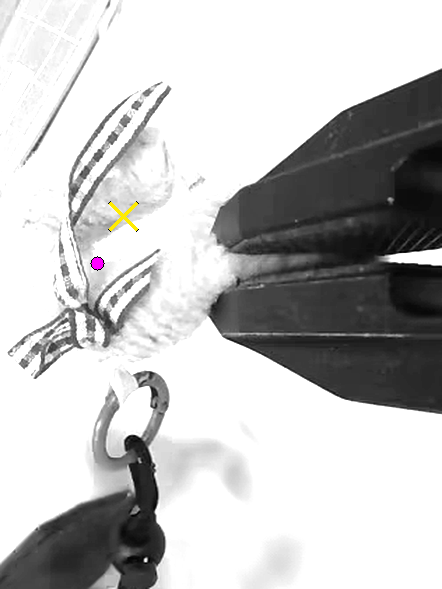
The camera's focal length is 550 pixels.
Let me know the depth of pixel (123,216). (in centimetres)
11 centimeters
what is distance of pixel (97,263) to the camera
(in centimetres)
10 centimeters
